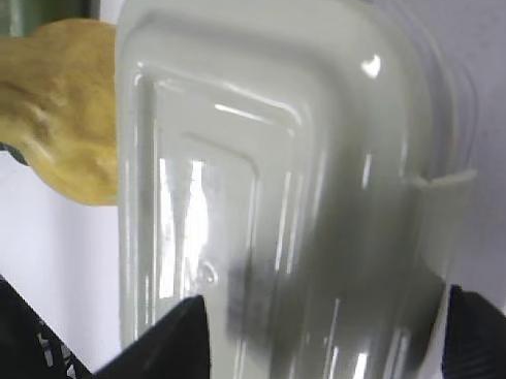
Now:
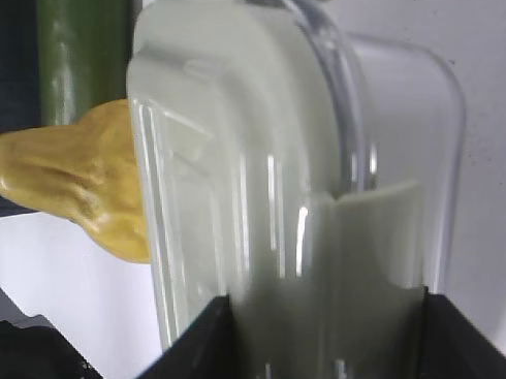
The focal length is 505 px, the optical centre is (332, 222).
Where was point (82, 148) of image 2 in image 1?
[41, 63]
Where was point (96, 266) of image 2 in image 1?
[50, 210]
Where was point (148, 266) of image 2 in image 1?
[108, 212]
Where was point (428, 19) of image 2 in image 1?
out of view
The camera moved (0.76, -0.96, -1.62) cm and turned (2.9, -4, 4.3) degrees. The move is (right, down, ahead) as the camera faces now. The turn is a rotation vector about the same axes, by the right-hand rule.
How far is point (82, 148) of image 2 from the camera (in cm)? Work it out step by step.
In image 1: (41, 63)
Lens distortion: small
Corrected for the turn = (41, 63) rotated by (-2.9, 4, -4.3) degrees = (80, 116)
Shift in y = 116 - 148 = -32 px
Pixels from centre = 116 - 222 = -106 px
Depth = (focal length * move down - pixels from centre * move ahead) / shift = (505 * (-0.96) - (-106) * (-1.62)) / (-32) = (-484.8 - 171.72) / (-32) = -656.52 / (-32) = 20.5 cm
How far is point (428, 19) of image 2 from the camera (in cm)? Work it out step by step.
In image 1: out of view, so can't triangulate
Estimated depth ≈ 15.3 cm
